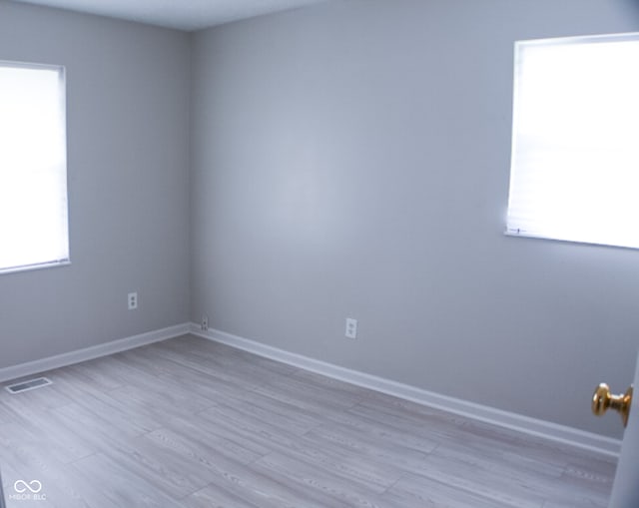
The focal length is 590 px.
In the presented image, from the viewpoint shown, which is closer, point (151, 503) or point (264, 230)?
point (151, 503)

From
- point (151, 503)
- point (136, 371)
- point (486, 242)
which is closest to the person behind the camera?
point (151, 503)

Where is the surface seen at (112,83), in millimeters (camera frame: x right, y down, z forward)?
(-1476, -1217, 4238)

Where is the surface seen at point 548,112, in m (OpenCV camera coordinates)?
(1.19, -0.73, 3.08)

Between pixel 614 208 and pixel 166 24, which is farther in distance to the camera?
pixel 166 24

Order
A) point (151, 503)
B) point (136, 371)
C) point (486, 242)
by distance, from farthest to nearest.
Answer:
point (136, 371), point (486, 242), point (151, 503)

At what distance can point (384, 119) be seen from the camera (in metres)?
3.63

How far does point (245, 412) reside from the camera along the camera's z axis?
3467 mm

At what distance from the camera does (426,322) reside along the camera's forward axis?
3598 mm

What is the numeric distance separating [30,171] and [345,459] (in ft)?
8.91

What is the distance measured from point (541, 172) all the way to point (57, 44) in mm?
3139

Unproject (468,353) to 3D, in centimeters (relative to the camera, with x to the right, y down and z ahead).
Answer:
(87, 58, 345)

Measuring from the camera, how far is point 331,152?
3914 millimetres

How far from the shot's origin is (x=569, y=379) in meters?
3.12

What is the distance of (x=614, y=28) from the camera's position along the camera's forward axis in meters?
2.83

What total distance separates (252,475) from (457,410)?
4.42ft

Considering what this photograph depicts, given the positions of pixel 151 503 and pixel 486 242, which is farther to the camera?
pixel 486 242

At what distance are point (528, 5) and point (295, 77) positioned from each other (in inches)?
63.1

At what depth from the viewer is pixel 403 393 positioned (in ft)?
12.2

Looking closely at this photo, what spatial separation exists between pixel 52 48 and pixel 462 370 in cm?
331

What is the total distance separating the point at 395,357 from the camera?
3.75 metres

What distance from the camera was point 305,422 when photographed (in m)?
3.35

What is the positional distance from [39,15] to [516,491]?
391 cm
